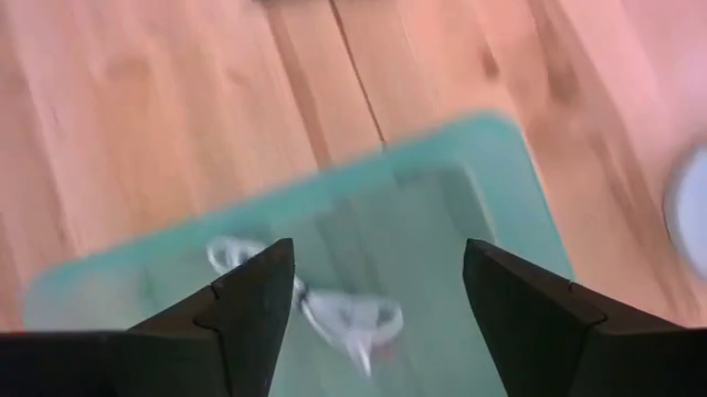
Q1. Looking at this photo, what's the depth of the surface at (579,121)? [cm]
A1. roughly 22.7 cm

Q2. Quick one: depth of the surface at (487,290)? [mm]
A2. roughly 92 mm

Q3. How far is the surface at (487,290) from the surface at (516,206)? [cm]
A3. roughly 15.3 cm

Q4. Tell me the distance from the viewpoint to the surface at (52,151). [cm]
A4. roughly 25.3 cm

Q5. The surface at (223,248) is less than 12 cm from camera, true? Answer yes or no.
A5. no

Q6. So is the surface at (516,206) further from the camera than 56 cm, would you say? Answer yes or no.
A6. no

